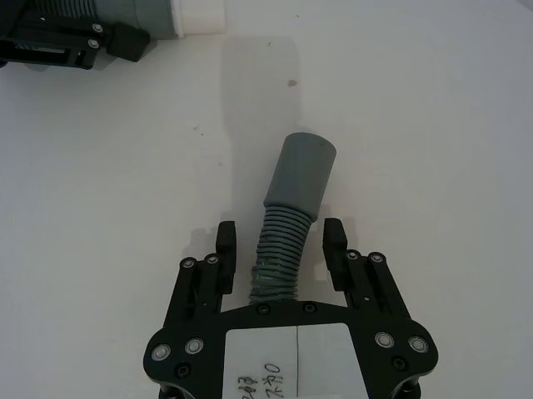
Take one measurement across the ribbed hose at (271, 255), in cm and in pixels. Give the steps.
True span: about 2.1 cm
Edge pixels: (256, 252), (299, 261)
Span in pixels = sqrt((299 - 256)^2 + (261 - 252)^2) = 44 px
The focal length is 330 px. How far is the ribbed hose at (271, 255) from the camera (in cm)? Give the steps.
Depth = focal length * true span / span in pixels = 330 * 2.1 / 44 = 15.8 cm
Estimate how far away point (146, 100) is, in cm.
18.3
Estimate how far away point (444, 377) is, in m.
0.15
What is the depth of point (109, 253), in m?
0.16
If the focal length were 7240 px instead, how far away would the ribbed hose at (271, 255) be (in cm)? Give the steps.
Depth = focal length * true span / span in pixels = 7240 * 2.1 / 44 = 345.5 cm
